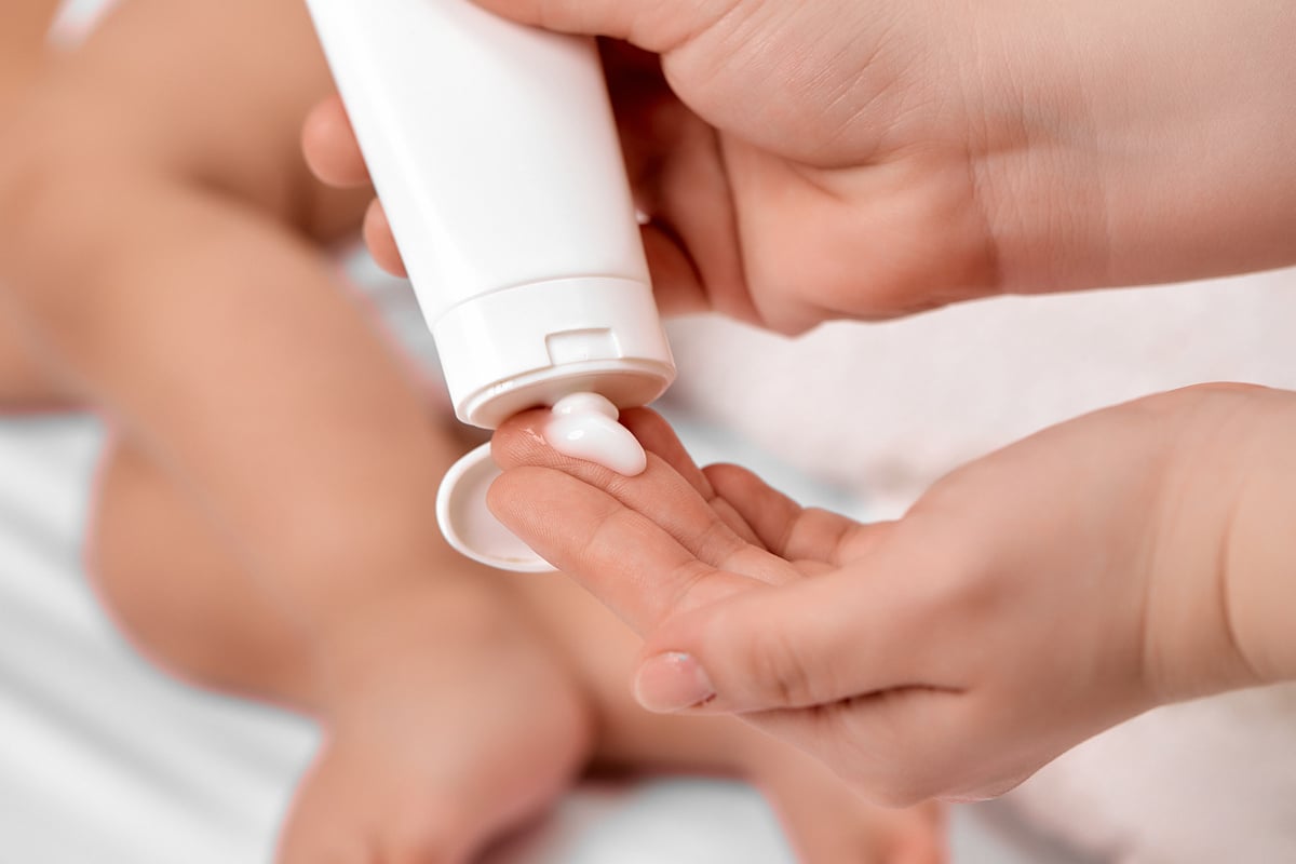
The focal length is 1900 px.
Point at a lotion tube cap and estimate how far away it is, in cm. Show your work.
Position in the image: (552, 346)
Endpoints: (441, 359), (663, 333)
Size in pixels = √((663 - 441)² + (359 - 333)²) = 224 px
Real size ≈ 3.8 cm
Distance = focal length × real size / size in pixels = 1900 × 3.8 / 224 = 32.2 cm
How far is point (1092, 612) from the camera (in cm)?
28.3
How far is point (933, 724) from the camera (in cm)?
28.9
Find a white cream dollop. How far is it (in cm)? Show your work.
Position in the image: (594, 434)
Endpoints: (553, 408), (647, 467)
Size in pixels = √((647 - 553)² + (467 - 408)²) = 111 px
Real size ≈ 1.9 cm
Distance = focal length × real size / size in pixels = 1900 × 1.9 / 111 = 32.5 cm
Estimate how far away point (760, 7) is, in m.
0.348
